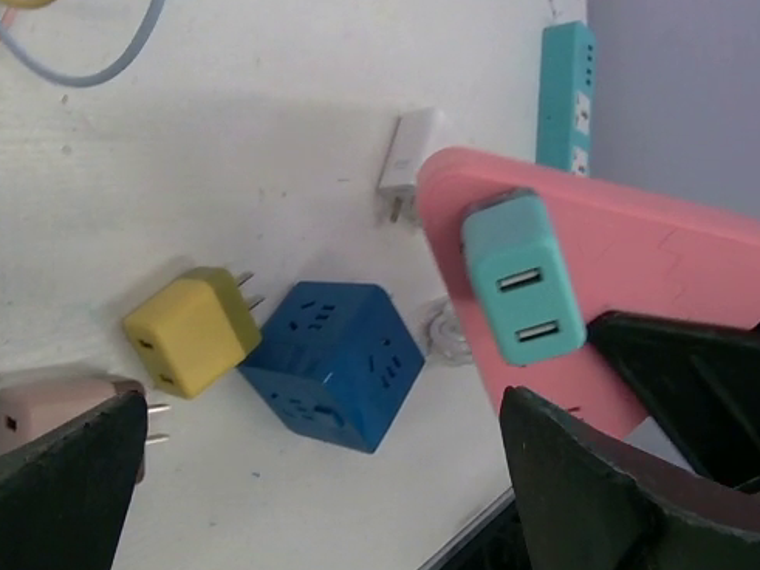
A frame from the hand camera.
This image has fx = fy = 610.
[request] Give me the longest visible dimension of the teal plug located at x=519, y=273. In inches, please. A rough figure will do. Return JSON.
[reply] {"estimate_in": 2}
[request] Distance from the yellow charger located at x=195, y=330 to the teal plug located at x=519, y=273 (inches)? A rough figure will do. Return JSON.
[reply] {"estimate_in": 5}
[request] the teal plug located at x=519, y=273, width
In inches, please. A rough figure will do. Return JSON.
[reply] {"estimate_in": 1}
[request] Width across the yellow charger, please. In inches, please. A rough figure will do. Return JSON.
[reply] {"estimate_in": 2}
